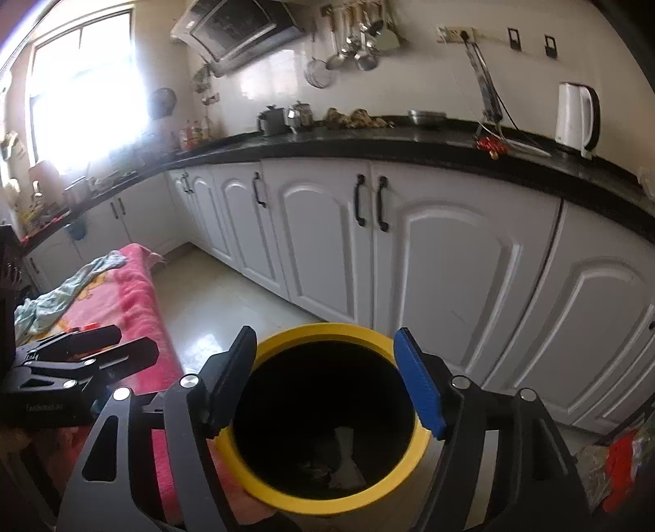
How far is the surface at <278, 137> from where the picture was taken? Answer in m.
0.877 m.
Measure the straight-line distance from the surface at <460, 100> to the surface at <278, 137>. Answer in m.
0.718 m.
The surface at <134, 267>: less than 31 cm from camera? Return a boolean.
False
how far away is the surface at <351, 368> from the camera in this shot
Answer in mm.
380 mm.
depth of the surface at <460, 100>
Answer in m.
0.669 m.
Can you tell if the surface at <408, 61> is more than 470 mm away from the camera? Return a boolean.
True
